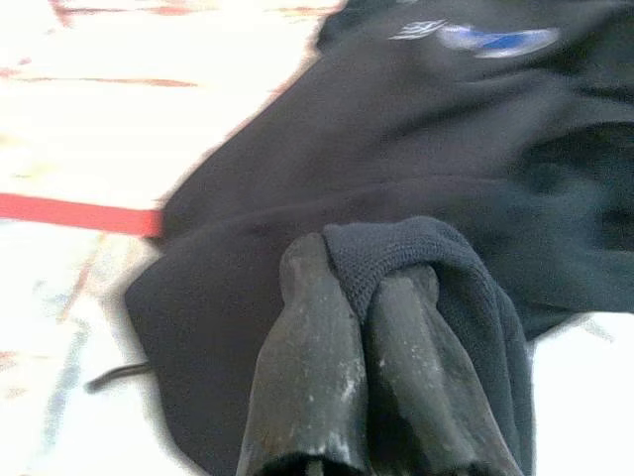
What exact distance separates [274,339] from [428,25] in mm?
252

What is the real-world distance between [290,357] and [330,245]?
0.089 feet

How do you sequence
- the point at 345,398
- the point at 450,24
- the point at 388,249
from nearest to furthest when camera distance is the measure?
1. the point at 345,398
2. the point at 388,249
3. the point at 450,24

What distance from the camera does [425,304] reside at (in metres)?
0.07

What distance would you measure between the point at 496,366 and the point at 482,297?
1.9 cm

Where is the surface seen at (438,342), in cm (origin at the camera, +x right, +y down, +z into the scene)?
(1.8, 1.6, 6.1)

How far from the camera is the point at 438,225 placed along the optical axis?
3.55 inches

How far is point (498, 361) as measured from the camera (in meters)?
0.10

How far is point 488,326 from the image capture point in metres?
0.09

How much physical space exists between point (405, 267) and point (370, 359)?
0.02 metres

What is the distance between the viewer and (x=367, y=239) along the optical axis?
0.08m

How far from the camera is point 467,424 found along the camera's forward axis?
0.178 feet

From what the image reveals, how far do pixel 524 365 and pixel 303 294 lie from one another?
0.265 feet

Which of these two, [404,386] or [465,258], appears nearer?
[404,386]

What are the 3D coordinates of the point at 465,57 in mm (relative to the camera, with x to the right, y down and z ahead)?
(84, -105, 231)

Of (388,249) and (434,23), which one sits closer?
(388,249)

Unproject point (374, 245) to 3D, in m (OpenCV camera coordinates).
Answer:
(0.010, 0.001, 0.077)

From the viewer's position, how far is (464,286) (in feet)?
0.29

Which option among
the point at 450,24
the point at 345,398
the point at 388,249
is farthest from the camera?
the point at 450,24

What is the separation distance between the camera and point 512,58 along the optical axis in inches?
9.04

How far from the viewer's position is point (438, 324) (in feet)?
0.22

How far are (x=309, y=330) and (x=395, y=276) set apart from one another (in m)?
0.02
